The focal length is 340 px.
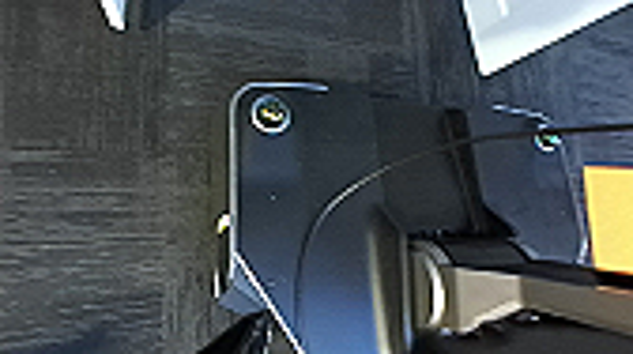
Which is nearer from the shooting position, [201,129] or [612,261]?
[201,129]

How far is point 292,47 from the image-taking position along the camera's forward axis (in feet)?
2.622

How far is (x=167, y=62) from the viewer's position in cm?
70.0

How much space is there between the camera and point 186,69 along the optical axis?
2.337 feet

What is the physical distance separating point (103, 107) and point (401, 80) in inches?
27.46

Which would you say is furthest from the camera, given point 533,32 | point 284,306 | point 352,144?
point 533,32

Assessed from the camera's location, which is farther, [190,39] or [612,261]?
[612,261]

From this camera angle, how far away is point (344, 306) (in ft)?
1.467

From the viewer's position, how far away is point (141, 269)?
0.644 meters

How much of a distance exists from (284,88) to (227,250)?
0.808 feet

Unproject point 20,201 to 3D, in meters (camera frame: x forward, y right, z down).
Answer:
(0.593, -0.516, 0.027)

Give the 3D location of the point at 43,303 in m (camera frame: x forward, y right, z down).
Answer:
(0.587, -0.471, 0.205)

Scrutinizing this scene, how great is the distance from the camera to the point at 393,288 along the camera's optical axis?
17.76 inches

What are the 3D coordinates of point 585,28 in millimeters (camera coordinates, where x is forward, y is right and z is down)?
(1191, 973, -563)

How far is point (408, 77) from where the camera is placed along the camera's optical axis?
905mm

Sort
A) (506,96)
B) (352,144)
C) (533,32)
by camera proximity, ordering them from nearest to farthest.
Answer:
(352,144)
(533,32)
(506,96)

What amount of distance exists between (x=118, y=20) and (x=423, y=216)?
0.634 metres

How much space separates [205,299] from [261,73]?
50.3cm

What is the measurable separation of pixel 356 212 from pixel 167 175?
1.332 feet

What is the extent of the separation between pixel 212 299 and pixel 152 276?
124 mm

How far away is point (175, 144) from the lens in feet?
2.262

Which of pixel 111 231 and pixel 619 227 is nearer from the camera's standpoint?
pixel 111 231

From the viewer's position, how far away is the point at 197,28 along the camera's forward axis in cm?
72.9
